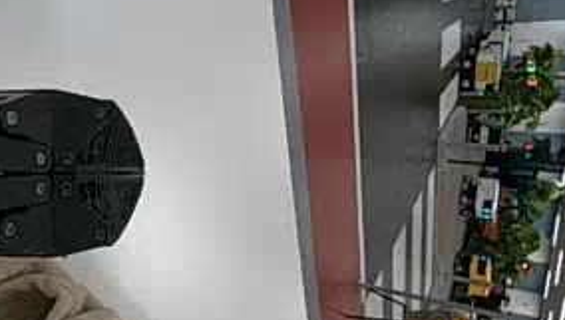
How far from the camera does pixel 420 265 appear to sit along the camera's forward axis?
6048 millimetres

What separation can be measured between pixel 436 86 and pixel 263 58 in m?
6.20

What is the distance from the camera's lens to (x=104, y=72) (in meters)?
0.32

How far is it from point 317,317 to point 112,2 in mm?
2961

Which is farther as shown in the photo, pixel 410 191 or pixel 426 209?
pixel 426 209

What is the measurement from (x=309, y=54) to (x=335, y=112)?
21.28 inches

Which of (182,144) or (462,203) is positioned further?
(462,203)

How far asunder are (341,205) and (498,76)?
6.61 metres

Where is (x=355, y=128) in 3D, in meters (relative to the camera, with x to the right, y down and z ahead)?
(0.570, -0.247, 3.378)

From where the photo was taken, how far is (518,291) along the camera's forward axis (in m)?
9.51

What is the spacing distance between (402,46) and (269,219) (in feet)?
13.89

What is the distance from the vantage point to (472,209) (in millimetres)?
8935

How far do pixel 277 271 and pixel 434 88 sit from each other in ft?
19.59

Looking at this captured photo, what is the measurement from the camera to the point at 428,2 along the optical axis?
535.0cm

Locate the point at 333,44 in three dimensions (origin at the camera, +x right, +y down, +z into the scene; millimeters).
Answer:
(341, -768, 2893)

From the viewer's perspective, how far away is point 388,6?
389.4cm

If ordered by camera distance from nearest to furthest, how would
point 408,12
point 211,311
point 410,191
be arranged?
point 211,311
point 408,12
point 410,191

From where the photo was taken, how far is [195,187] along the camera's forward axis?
41.8 cm

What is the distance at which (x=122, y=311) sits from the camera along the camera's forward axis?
0.35 meters

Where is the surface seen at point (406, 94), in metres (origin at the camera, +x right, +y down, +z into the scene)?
(1.360, -0.714, 4.709)

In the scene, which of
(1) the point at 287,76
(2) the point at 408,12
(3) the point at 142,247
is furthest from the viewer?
(2) the point at 408,12

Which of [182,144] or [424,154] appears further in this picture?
[424,154]

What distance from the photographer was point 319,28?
106.11 inches
